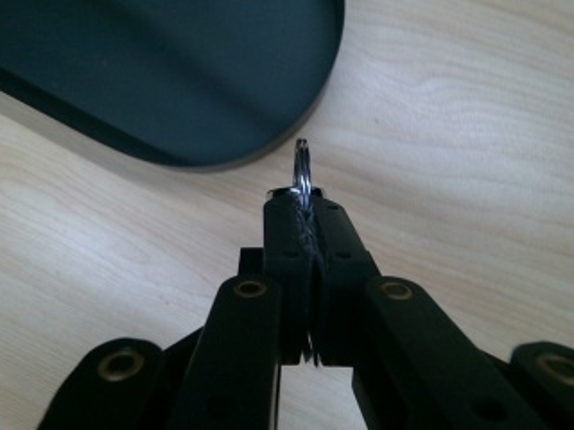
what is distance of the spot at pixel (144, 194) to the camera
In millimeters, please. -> 217
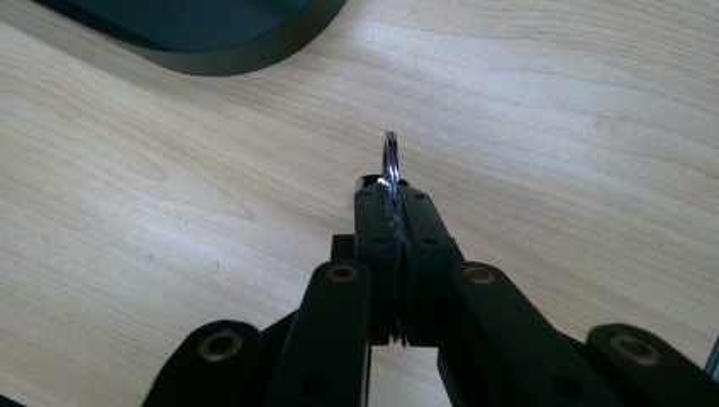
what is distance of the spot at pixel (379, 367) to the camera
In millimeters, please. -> 179
